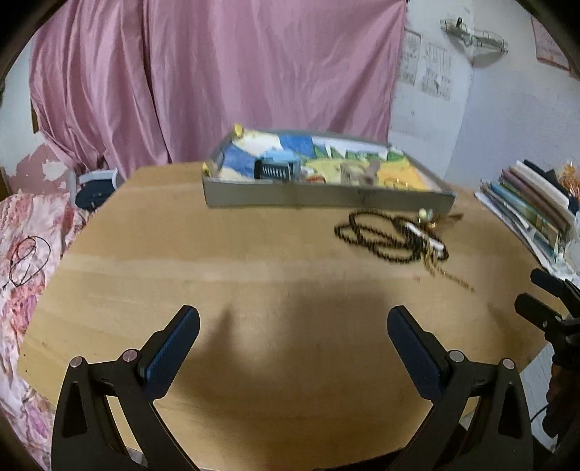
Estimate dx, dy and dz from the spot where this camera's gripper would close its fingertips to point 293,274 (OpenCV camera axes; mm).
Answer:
(2, -11, 49)

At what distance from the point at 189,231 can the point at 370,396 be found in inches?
8.32

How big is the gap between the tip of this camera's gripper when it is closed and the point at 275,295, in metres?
0.03

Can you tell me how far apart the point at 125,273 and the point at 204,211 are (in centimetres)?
11.4

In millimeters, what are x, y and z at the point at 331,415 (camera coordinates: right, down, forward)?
(23, 98, 98)

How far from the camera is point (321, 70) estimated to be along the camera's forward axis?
62.7cm

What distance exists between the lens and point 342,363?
12.4 centimetres

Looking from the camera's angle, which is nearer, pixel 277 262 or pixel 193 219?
pixel 277 262

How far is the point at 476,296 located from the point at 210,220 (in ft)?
0.97

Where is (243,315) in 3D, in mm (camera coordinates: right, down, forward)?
(-33, 50, 146)

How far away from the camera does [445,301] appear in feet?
0.54

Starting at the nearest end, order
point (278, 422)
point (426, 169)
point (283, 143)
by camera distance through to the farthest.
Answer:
1. point (278, 422)
2. point (426, 169)
3. point (283, 143)

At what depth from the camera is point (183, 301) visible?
0.15 meters

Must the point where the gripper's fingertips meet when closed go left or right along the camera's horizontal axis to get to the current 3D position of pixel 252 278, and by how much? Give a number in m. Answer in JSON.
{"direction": "left", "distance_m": 0.030}

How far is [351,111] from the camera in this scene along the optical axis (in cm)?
74.5

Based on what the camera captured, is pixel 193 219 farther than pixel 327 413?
Yes

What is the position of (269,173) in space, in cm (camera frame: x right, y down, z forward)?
(-2.3, -7.4, 22.4)

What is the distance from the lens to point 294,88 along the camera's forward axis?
68.0 centimetres

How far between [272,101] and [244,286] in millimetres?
792

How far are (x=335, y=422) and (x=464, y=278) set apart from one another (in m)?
0.20

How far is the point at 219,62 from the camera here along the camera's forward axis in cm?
59.4

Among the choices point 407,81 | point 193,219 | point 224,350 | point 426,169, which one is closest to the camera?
point 224,350

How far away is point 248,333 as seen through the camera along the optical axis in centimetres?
13.6

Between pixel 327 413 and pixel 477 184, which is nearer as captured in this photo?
pixel 327 413

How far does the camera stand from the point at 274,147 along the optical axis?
409mm

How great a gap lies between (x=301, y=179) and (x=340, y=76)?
0.66 metres

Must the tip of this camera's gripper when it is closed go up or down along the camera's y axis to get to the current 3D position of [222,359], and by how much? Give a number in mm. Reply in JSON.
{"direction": "down", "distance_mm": 37}
